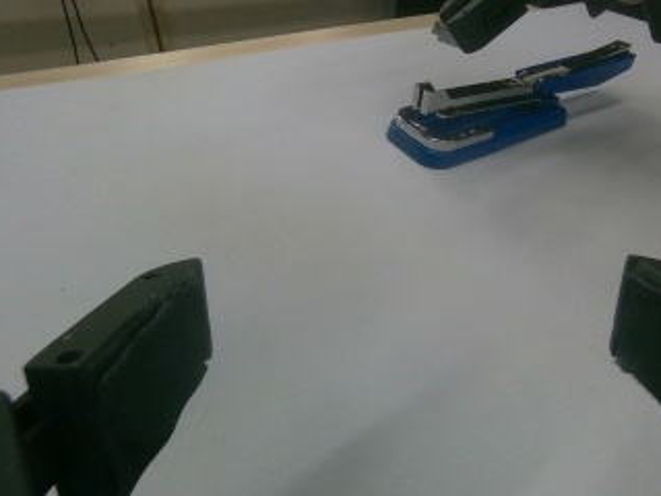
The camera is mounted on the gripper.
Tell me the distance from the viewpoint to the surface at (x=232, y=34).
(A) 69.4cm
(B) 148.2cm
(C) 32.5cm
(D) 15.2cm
B
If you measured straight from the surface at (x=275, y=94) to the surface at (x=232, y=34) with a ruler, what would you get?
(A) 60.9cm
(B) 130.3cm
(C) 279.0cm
B
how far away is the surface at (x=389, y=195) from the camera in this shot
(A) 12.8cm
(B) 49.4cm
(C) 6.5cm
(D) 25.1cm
D
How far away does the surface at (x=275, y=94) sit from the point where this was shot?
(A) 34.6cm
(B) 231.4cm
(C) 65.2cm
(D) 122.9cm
A
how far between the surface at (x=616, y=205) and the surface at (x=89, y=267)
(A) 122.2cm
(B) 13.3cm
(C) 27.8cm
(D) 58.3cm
C
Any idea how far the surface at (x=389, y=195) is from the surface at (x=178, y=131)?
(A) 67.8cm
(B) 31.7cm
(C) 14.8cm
C
